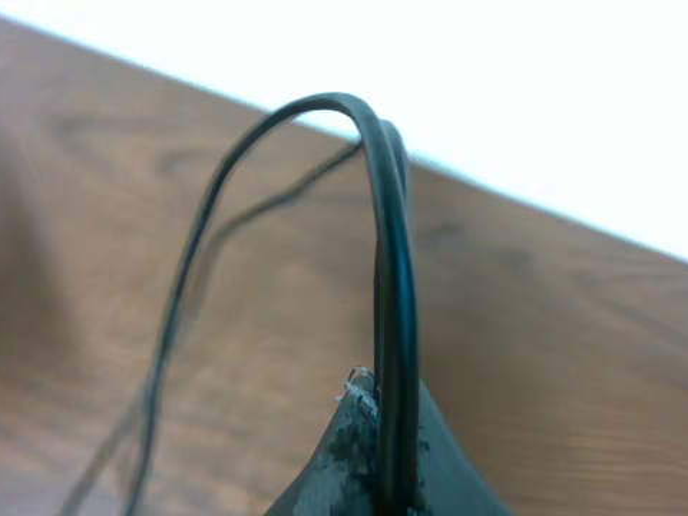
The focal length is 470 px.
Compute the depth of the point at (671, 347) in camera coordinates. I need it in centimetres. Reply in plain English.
From the viewpoint of this photo, the point at (671, 347) is 42.1 cm away.
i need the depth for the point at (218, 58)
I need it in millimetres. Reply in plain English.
In this image, the depth of the point at (218, 58) is roughly 431 mm.
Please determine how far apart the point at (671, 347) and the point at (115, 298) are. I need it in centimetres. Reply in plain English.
The real-world distance between the point at (671, 347) and the point at (115, 298) is approximately 49.0 cm.
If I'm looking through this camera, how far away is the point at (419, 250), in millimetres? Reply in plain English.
The point at (419, 250) has a depth from the camera of 422 mm.
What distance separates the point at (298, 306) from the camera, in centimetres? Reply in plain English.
From the viewpoint of this photo, the point at (298, 306) is 37.7 cm away.
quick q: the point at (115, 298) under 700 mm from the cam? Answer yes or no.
yes
